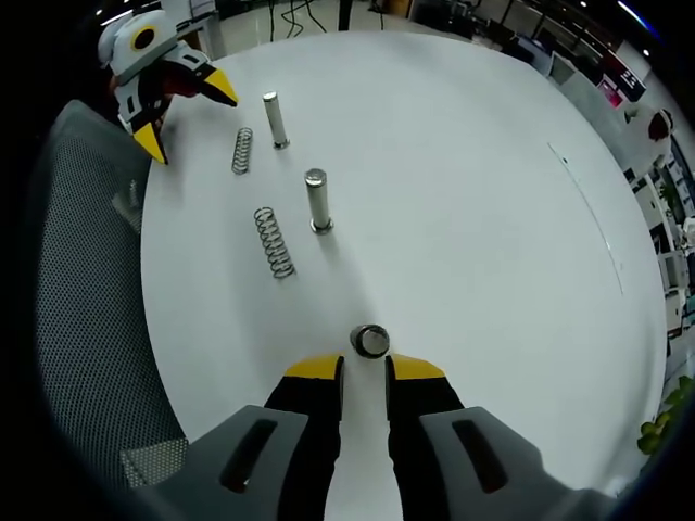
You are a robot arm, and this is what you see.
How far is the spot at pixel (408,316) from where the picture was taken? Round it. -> 15 centimetres
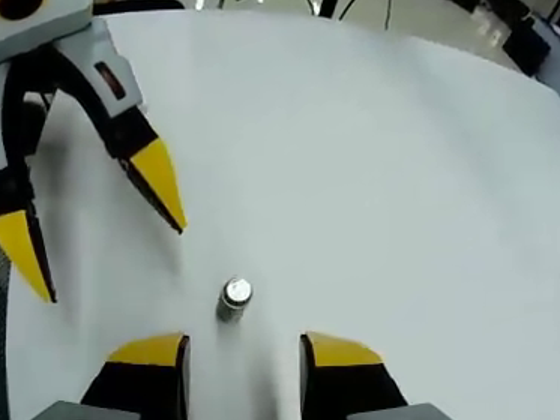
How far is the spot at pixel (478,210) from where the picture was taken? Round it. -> 29 centimetres
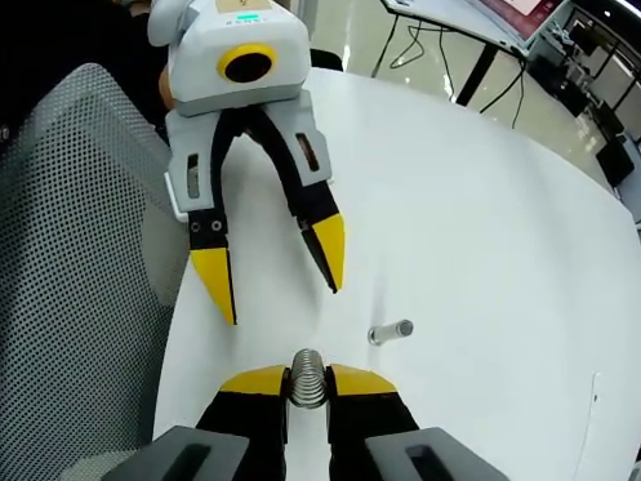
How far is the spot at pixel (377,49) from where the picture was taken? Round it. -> 185 centimetres
